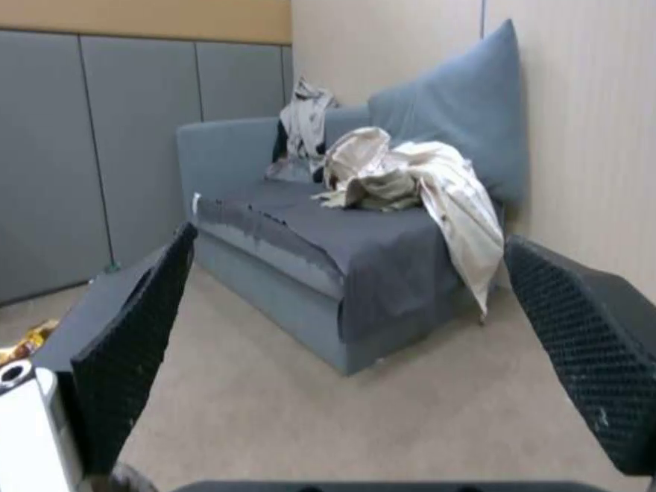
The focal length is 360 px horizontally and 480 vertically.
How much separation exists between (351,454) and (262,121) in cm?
149.2

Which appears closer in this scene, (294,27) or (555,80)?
(555,80)

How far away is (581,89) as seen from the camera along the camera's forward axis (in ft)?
3.47

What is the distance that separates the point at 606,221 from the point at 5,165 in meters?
2.19

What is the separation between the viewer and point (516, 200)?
3.869ft

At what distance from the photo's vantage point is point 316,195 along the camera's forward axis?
1.39 m

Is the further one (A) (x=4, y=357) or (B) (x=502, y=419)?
(A) (x=4, y=357)

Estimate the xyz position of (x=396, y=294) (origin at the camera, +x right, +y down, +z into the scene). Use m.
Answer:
(0.172, 0.093, 0.930)

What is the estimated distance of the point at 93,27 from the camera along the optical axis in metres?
1.57

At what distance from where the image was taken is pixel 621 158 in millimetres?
1006

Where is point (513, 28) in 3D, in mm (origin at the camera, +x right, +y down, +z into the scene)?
(570, -501, 1122)

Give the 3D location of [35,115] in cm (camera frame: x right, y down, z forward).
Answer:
(-123.6, -41.2, 149.8)

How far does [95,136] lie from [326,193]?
1087 millimetres

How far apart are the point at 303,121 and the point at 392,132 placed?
0.56m

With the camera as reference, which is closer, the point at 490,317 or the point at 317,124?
the point at 490,317

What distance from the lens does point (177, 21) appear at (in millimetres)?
1764

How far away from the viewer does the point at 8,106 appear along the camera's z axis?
1.45 m

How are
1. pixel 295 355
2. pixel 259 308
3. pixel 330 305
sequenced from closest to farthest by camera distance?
1. pixel 330 305
2. pixel 295 355
3. pixel 259 308

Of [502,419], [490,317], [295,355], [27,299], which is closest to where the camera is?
[502,419]

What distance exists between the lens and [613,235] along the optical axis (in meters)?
1.04

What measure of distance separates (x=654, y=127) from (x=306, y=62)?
1571 millimetres

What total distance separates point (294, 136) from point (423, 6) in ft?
2.48

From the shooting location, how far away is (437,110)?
49.45 inches
